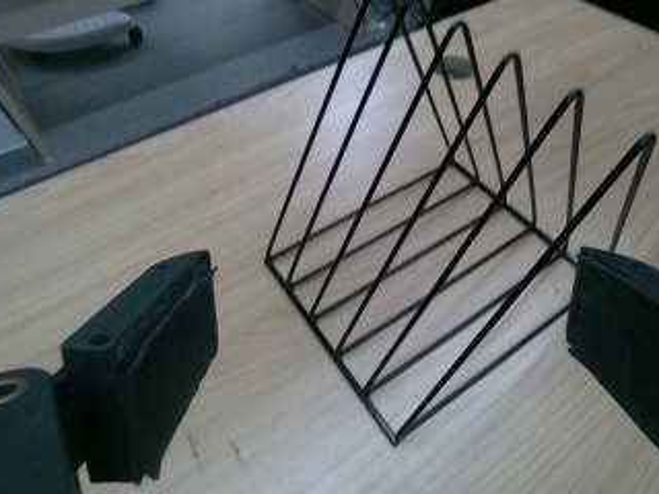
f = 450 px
Query: Which object has the greater depth, pixel <392, 126> or pixel <106, 449>?
Result: pixel <392, 126>
Query: depth from camera for pixel <120, 336>
Result: 6.3 centimeters
Query: Which one's further back, pixel <192, 97> or pixel <641, 194>?
Result: pixel <192, 97>
Query: Find the distance between pixel <482, 167> and the camera.
Result: 39.3 centimeters
